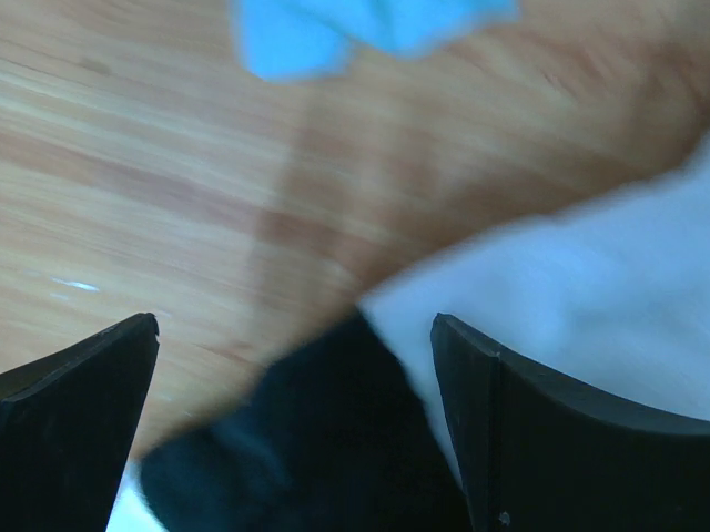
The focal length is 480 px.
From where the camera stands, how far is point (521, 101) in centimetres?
19.1

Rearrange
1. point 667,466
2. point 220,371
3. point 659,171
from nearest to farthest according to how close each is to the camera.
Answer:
point 667,466 < point 659,171 < point 220,371

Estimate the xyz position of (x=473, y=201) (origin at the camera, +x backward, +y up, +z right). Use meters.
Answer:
(-0.202, 0.027, 0.048)

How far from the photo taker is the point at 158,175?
0.196 meters

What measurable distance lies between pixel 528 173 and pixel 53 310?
221 mm

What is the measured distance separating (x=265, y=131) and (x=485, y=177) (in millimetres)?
91

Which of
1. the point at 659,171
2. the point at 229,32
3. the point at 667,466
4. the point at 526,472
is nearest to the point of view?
the point at 667,466

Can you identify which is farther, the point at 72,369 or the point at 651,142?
the point at 651,142

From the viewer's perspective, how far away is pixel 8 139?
18.9 cm

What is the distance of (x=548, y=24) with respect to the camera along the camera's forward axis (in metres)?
0.183

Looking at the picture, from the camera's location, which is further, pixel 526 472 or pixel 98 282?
pixel 98 282

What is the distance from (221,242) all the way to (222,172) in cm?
3.1

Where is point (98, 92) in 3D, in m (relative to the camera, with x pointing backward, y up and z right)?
(-0.185, 0.071, -0.105)

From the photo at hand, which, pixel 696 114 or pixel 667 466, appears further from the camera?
pixel 696 114

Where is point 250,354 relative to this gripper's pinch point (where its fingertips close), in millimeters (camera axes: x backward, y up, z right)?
(-74, -23, -30)

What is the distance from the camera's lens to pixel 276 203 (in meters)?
0.200

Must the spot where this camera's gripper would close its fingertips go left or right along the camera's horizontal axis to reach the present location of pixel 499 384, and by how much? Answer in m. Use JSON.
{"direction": "right", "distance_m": 0.049}

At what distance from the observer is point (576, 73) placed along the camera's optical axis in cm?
18.8

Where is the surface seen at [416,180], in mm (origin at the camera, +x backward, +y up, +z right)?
(-199, 35, 25)

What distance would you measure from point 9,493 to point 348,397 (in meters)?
0.143

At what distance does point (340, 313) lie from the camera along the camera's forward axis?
8.55 inches

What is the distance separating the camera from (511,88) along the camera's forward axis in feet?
0.620

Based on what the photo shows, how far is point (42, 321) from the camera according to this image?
0.215 metres

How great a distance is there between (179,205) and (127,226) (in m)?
0.026

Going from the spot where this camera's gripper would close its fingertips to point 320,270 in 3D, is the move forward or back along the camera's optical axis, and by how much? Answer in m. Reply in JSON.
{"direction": "forward", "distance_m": 0.062}

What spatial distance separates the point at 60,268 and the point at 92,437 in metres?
0.136

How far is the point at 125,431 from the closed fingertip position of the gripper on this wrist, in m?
0.055
